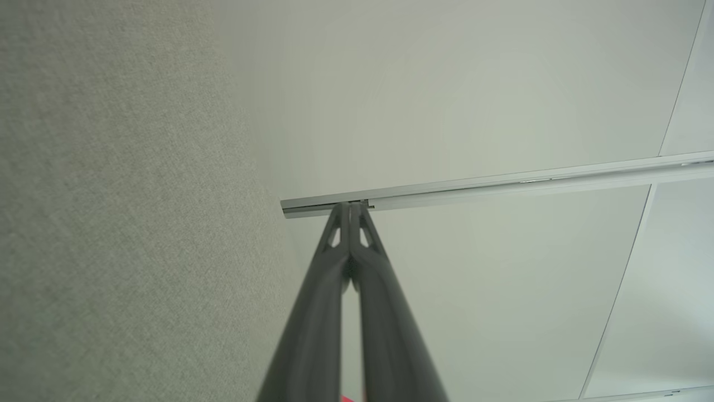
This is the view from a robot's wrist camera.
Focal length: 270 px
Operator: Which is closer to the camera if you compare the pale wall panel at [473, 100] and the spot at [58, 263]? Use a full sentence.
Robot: Between the pale wall panel at [473, 100] and the spot at [58, 263], the one that comes first in depth is the spot at [58, 263].
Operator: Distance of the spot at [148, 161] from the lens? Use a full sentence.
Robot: The spot at [148, 161] has a depth from the camera of 0.190 m.
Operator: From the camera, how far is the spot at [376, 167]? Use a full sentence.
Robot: From the lens, the spot at [376, 167] is about 0.708 m away.
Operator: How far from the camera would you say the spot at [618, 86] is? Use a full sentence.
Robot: The image puts the spot at [618, 86] at a depth of 0.568 m.
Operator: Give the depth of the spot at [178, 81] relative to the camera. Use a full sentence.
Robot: In this image, the depth of the spot at [178, 81] is roughly 0.236 m.
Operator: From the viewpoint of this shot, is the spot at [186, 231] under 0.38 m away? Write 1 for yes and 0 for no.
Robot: 1
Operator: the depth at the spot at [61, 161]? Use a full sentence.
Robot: The image puts the spot at [61, 161] at a depth of 0.135 m.
